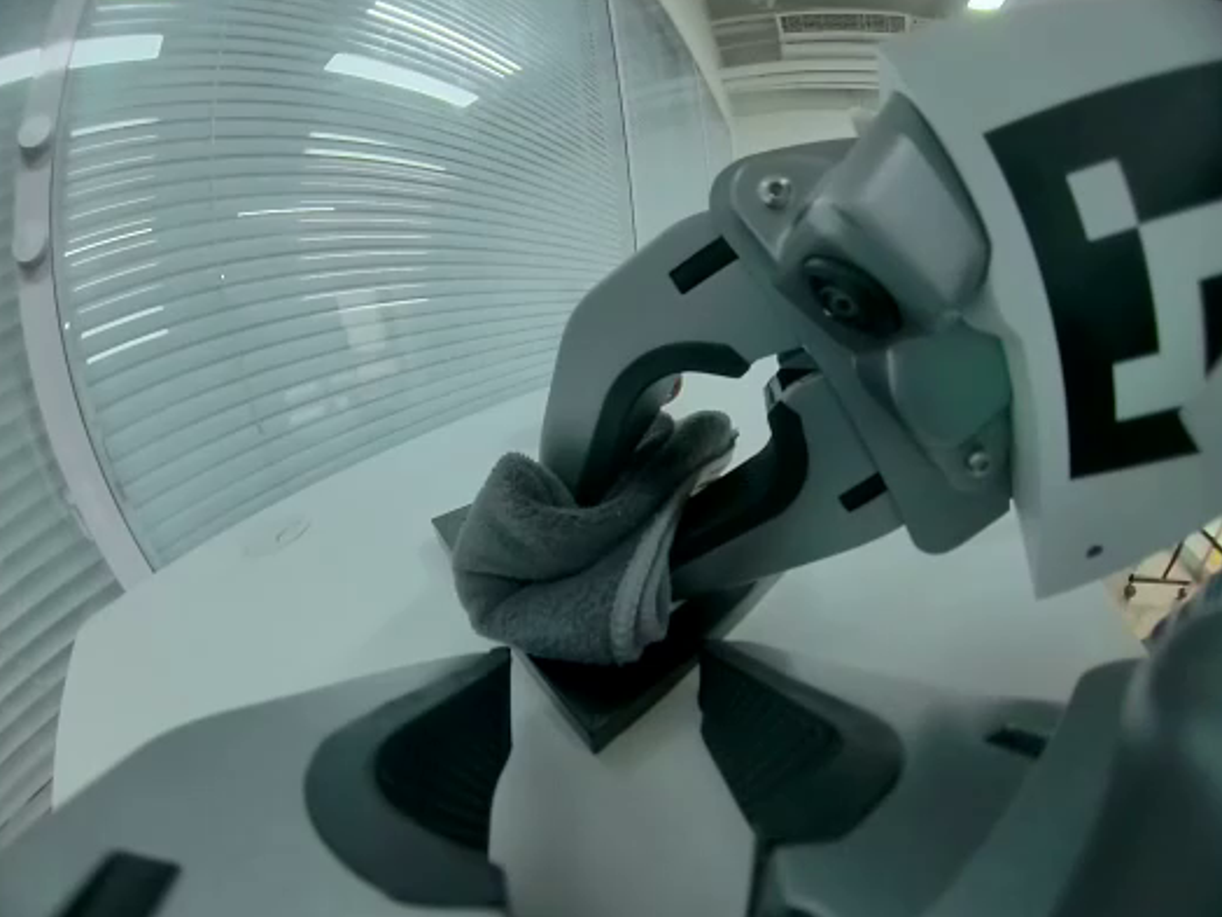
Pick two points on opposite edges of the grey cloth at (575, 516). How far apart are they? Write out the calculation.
Physical size ≈ 6.7 cm
Edge pixels: (483, 484), (668, 550)
Size in the image = √((668 - 483)² + (550 - 484)²) = 196 px
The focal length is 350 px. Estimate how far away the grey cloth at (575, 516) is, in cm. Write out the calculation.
Distance from the camera = focal length · physical size / size in the image = 350 · 6.7 / 196 = 12.0 cm
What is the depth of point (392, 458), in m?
0.341
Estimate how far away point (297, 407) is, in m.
0.279
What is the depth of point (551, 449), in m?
0.127
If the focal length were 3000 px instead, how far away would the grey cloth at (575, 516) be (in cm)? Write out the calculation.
Distance from the camera = focal length · physical size / size in the image = 3000 · 6.7 / 196 = 102.6 cm
